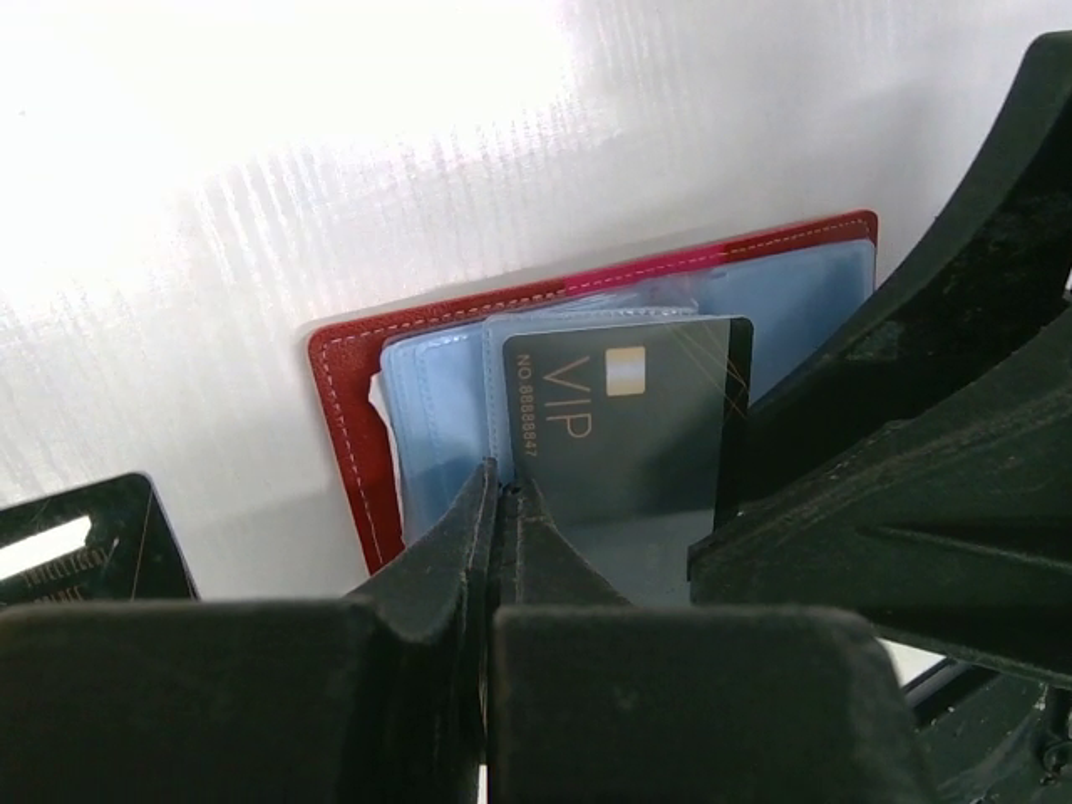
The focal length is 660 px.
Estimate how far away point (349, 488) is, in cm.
15.0
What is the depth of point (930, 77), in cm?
19.1
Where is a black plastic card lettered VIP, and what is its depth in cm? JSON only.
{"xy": [91, 543], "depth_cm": 13.2}
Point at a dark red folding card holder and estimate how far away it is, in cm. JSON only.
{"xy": [344, 350], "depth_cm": 14.1}
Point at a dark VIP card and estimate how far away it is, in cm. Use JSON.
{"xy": [627, 414], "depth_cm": 15.0}
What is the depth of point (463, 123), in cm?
14.1
